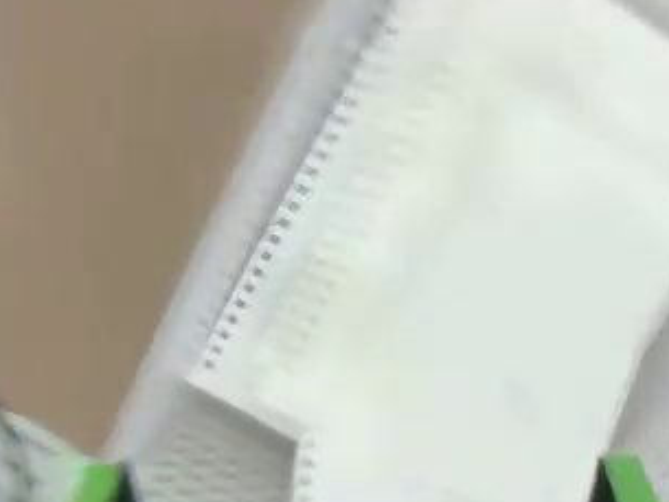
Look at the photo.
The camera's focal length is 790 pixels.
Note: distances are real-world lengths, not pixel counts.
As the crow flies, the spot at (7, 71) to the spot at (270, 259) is 151 mm.
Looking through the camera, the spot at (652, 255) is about 327 mm away.
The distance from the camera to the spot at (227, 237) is 344 mm.
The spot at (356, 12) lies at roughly 320 mm from the camera.
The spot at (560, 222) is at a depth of 328 mm.
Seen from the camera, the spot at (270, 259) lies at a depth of 345 mm.
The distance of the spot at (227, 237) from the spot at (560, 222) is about 143 mm.
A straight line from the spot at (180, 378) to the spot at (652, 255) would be 221 mm long.
